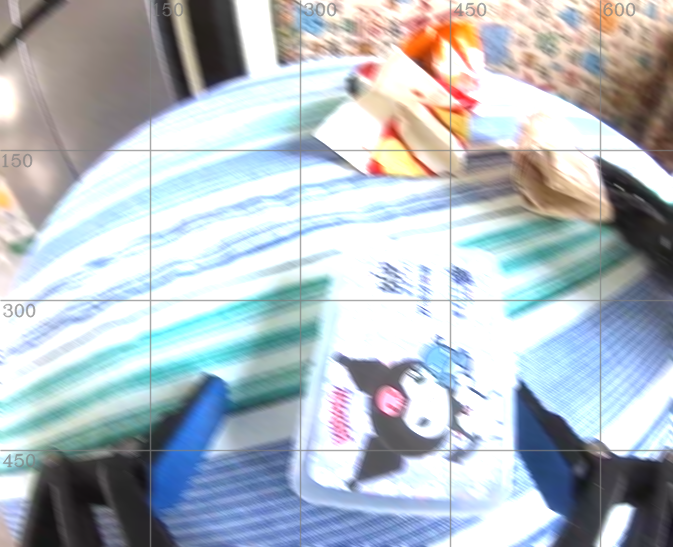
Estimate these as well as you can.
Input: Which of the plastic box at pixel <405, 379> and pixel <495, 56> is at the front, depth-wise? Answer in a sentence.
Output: Between the plastic box at pixel <405, 379> and pixel <495, 56>, the one closer to the camera is the plastic box at pixel <405, 379>.
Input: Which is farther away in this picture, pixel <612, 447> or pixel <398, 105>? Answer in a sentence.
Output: From the camera's viewpoint, the farther of pixel <612, 447> and pixel <398, 105> is pixel <398, 105>.
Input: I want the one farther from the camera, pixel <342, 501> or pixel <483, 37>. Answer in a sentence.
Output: Given pixel <342, 501> and pixel <483, 37>, the farther one from the lens is pixel <483, 37>.
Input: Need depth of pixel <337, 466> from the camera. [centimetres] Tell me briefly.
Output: The photo places pixel <337, 466> at a depth of 6 centimetres.
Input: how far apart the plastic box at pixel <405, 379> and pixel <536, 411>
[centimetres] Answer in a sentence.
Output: Measured in 3D, the distance from the plastic box at pixel <405, 379> to pixel <536, 411> is 4 centimetres.
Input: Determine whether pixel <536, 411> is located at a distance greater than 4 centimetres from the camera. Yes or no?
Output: yes
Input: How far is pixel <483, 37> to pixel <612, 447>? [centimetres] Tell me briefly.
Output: Straight-line distance, pixel <483, 37> to pixel <612, 447>: 63 centimetres.
